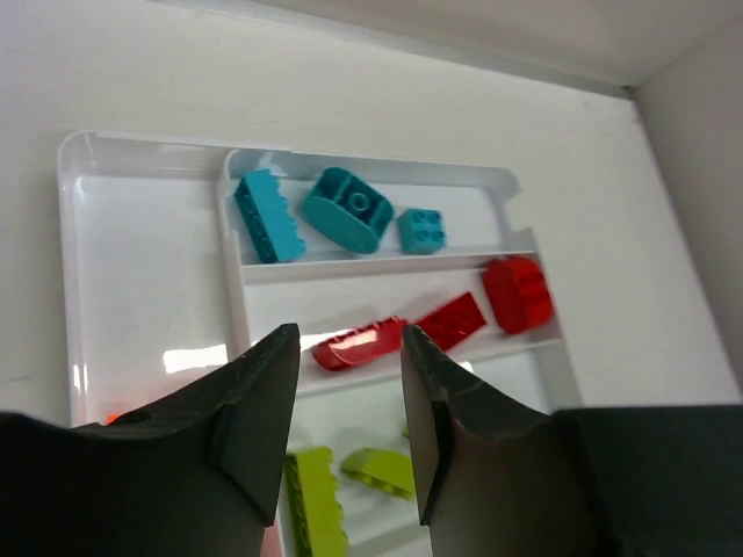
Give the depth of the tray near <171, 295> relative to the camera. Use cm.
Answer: Its depth is about 28.4 centimetres.
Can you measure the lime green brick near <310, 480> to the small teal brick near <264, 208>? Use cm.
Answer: They're about 16.8 centimetres apart.
